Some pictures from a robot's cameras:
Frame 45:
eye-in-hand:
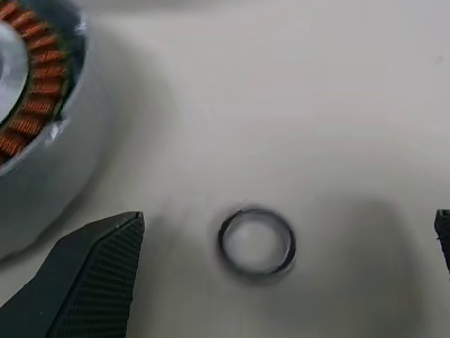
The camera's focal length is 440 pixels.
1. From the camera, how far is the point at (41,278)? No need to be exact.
7 centimeters
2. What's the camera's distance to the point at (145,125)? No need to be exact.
13 centimeters
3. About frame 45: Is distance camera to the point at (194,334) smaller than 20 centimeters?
yes
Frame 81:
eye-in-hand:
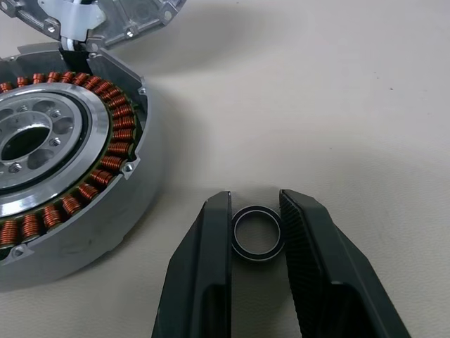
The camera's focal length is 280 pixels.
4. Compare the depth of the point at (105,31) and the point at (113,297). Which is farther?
the point at (105,31)
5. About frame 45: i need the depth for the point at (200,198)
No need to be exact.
12 centimeters
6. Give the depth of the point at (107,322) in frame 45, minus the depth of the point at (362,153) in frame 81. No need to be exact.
-4 centimeters
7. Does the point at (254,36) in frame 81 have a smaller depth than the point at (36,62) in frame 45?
no
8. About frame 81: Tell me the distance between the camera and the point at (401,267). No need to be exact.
9 centimeters
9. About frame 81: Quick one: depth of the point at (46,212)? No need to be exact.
8 centimeters
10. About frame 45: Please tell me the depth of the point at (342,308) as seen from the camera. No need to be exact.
10 centimeters
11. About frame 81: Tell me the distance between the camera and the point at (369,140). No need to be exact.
12 centimeters
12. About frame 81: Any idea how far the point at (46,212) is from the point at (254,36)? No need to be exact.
14 centimeters
